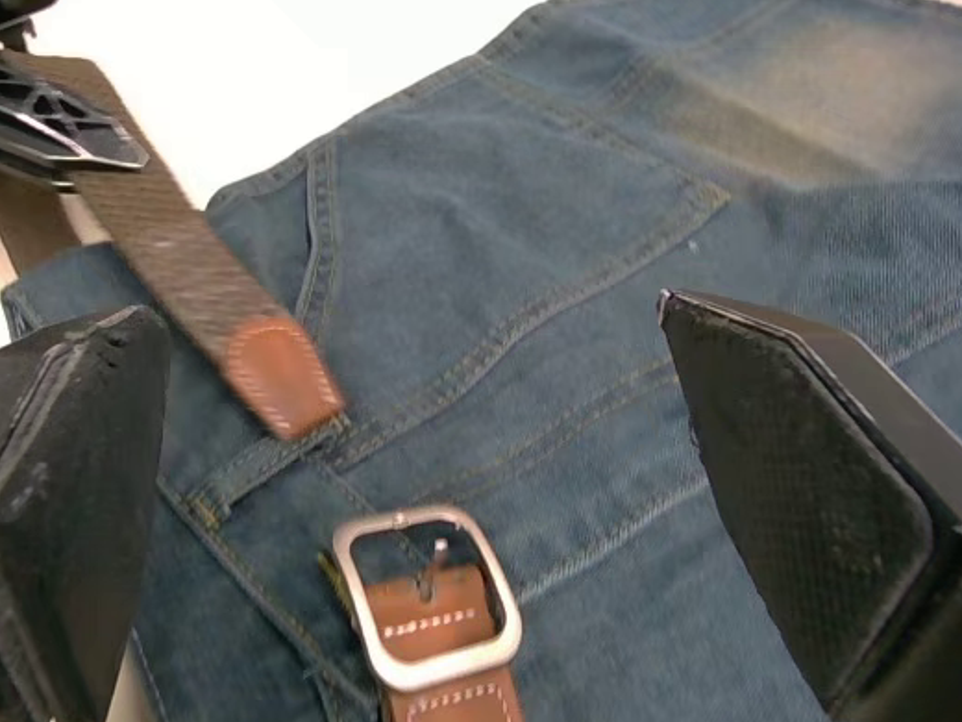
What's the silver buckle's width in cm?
About 3.6 cm across.
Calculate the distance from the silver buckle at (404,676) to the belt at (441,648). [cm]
About 1.2 cm apart.
